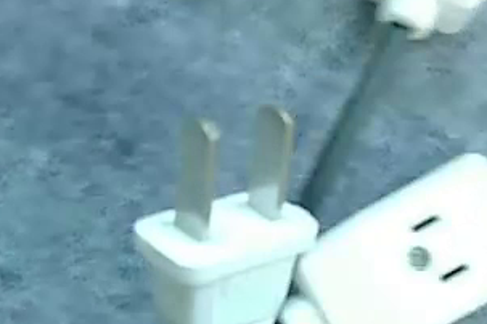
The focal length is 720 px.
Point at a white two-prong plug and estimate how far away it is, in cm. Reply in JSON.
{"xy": [222, 265], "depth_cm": 9.9}
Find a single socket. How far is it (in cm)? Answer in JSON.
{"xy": [417, 257], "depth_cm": 15.0}
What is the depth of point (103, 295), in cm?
16.3
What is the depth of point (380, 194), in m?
0.170
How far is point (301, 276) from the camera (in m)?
0.149
